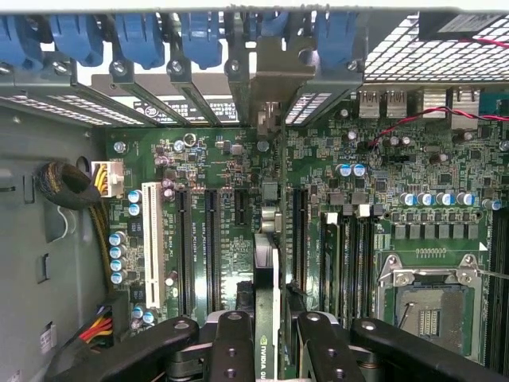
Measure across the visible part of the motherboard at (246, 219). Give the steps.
Physical span: about 27.4 cm
Edge pixels: (110, 208), (491, 241)
Apparent span = sqrt((491 - 110)^2 + (241 - 208)^2) = 382 px
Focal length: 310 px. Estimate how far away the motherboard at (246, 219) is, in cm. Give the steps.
Distance = focal length * physical span / apparent span = 310 * 27.4 / 382 = 22.2 cm
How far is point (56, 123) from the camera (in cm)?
17.5
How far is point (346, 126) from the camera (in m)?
0.22
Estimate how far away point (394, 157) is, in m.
0.22
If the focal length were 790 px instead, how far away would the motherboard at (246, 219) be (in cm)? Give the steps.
Distance = focal length * physical span / apparent span = 790 * 27.4 / 382 = 56.7 cm
